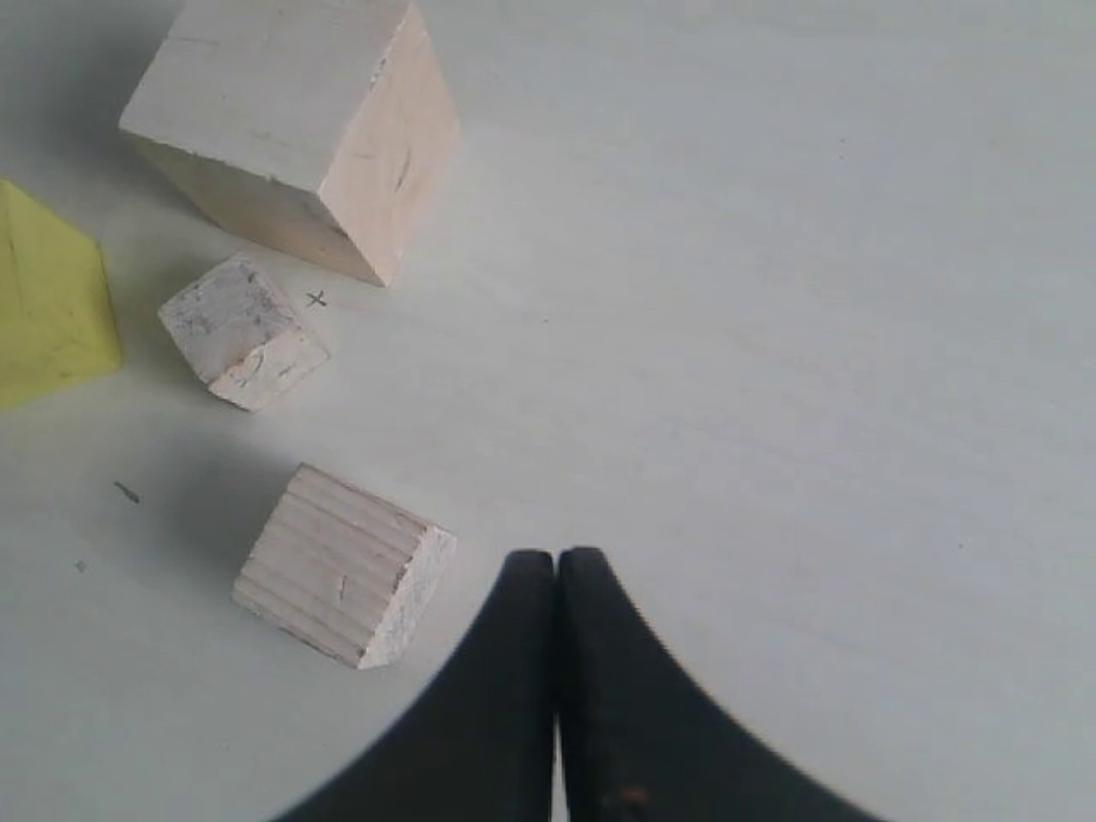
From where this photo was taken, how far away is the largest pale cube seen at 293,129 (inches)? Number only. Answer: 11.0
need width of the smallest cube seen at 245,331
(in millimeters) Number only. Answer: 42
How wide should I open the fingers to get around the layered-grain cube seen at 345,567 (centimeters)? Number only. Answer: 6.4
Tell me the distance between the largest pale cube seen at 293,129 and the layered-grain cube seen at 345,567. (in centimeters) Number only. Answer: 14.4
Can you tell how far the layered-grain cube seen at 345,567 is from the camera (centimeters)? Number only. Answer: 27.2
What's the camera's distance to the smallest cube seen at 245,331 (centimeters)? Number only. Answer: 30.7
